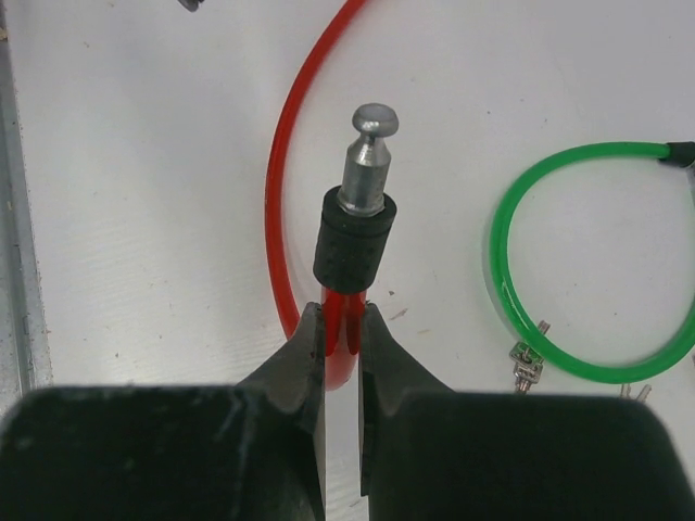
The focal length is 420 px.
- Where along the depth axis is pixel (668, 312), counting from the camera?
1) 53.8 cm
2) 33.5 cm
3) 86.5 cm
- 2
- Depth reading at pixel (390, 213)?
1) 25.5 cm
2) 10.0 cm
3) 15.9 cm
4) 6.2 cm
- 2
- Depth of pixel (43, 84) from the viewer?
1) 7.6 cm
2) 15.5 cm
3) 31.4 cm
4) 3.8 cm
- 3
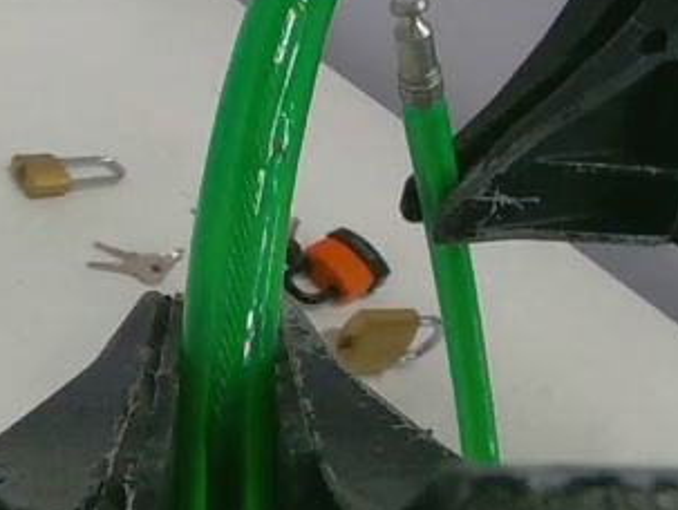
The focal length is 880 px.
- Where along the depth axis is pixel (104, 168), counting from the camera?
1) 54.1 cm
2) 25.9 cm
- 1
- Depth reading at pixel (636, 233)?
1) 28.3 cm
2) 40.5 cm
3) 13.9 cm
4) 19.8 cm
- 1
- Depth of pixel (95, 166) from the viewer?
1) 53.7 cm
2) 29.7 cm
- 1
